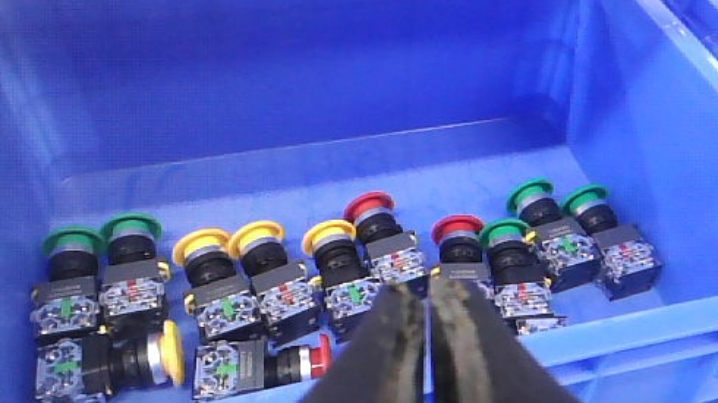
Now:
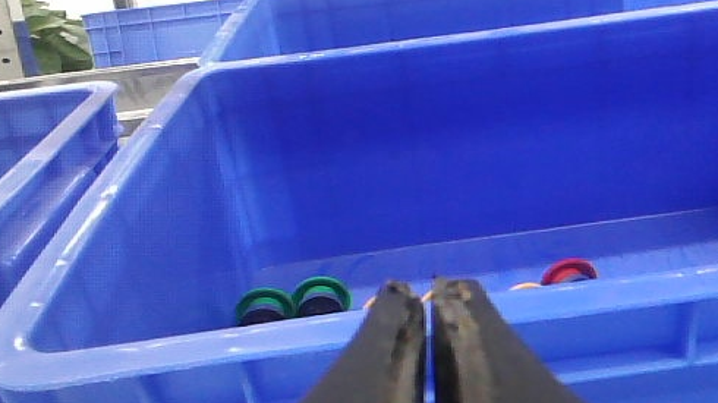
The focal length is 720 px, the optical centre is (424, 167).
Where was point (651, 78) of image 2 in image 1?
[458, 11]
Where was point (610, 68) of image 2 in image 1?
[421, 1]
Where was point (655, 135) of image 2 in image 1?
[458, 60]
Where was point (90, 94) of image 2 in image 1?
out of view
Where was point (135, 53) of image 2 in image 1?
out of view
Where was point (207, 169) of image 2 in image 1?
out of view
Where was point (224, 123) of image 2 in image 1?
[7, 48]
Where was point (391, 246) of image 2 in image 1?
[202, 155]
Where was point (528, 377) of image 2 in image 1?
on the gripper
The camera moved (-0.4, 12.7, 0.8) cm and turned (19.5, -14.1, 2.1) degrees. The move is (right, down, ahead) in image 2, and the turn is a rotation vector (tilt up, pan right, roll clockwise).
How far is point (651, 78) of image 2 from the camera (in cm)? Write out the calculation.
In image 1: (458, 11)
Lens distortion: small
Without the rotation = (458, 11) rotated by (-19.5, 14.1, -2.1) degrees = (640, 254)
Disparity in y = 254 - 78 = 176 px
Pixels from centre = 254 - 167 = 87 px
Depth = (focal length * move down - pixels from centre * move ahead) / disparity = (720 * 12.7 - 87 * 0.8) / 176 = (9144 - 69.6) / 176 = 9074.4 / 176 = 51.6 cm
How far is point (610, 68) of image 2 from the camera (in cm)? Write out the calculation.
In image 1: (421, 1)
Lens distortion: small
Without the rotation = (421, 1) rotated by (-19.5, 14.1, -2.1) degrees = (600, 246)
Disparity in y = 246 - 68 = 178 px
Pixels from centre = 246 - 167 = 79 px
Depth = (focal length * move down - pixels from centre * move ahead) / disparity = (720 * 12.7 - 79 * 0.8) / 178 = (9144 - 63.2) / 178 = 9080.8 / 178 = 51.0 cm
